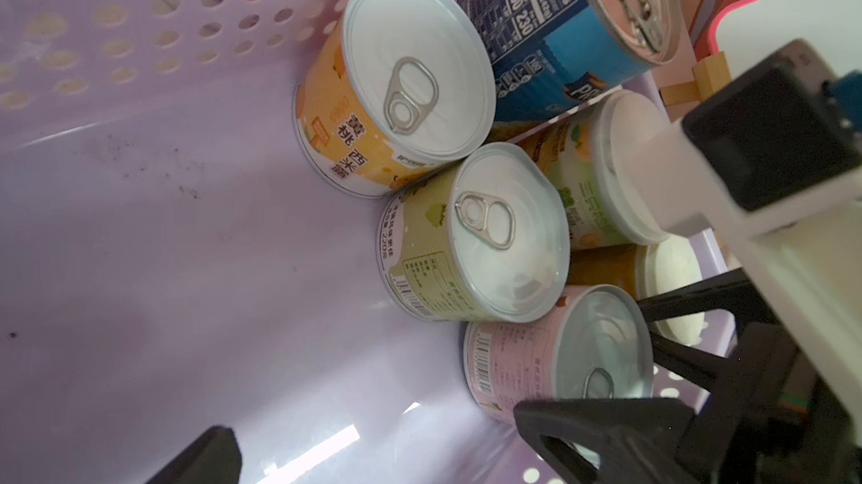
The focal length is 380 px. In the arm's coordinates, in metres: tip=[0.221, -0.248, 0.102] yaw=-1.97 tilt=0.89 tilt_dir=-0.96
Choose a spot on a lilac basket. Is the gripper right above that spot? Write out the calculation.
Lilac basket: at (124, 285)
Spot straight below the gripper: (304, 400)
Offset right in the picture ~ -0.070 m
Offset up in the picture ~ 0.043 m
Picture right, in the arm's axes = (cos(yaw), sin(yaw)) = (cos(-1.97), sin(-1.97)) = (-0.389, -0.921)
Picture up, in the arm's axes = (-sin(yaw), cos(yaw)) = (0.921, -0.389)
Move = offset right * picture right + offset up * picture up = -0.070 * (-0.389, -0.921) + 0.043 * (0.921, -0.389) = (0.067, 0.048) m
Target = tip + move = (0.221, -0.248) + (0.067, 0.048) = (0.288, -0.200) m
Length of the move = sqrt(0.067**2 + 0.048**2) = 0.082 m
Lined up (within 0.02 m)? 0.082 >= 0.02, so no
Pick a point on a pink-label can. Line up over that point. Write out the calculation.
Pink-label can: at (582, 354)
Spot straight below the gripper: (304, 400)
Offset right in the picture ~ 0.103 m
Offset up in the picture ~ 0.018 m
Picture right, in the arm's axes = (cos(yaw), sin(yaw)) = (cos(-1.97), sin(-1.97)) = (-0.389, -0.921)
Picture up, in the arm's axes = (-sin(yaw), cos(yaw)) = (0.921, -0.389)
Move = offset right * picture right + offset up * picture up = 0.103 * (-0.389, -0.921) + 0.018 * (0.921, -0.389) = (-0.023, -0.102) m
Target = tip + move = (0.221, -0.248) + (-0.023, -0.102) = (0.198, -0.350) m
Length of the move = sqrt((-0.023)**2 + (-0.102)**2) = 0.105 m
Lined up before moving (within 0.02 m)? 0.105 >= 0.02, so no
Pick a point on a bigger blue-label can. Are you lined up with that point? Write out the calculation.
Bigger blue-label can: at (570, 1)
Spot straight below the gripper: (304, 400)
Offset right in the picture ~ 0.058 m
Offset up in the picture ~ 0.141 m
Picture right, in the arm's axes = (cos(yaw), sin(yaw)) = (cos(-1.97), sin(-1.97)) = (-0.389, -0.921)
Picture up, in the arm's axes = (-sin(yaw), cos(yaw)) = (0.921, -0.389)
Move = offset right * picture right + offset up * picture up = 0.058 * (-0.389, -0.921) + 0.141 * (0.921, -0.389) = (0.107, -0.108) m
Target = tip + move = (0.221, -0.248) + (0.107, -0.108) = (0.328, -0.356) m
Length of the move = sqrt(0.107**2 + (-0.108)**2) = 0.152 m
Lined up (within 0.02 m)? 0.152 >= 0.02, so no
